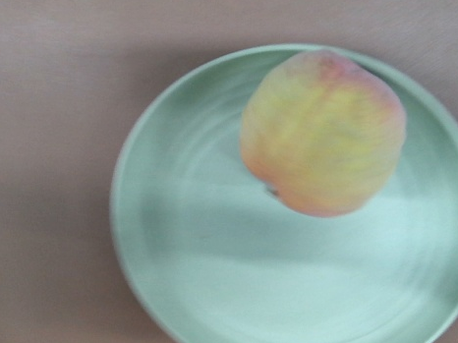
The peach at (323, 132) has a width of 82 millimetres.
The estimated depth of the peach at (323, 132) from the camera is 177 millimetres.
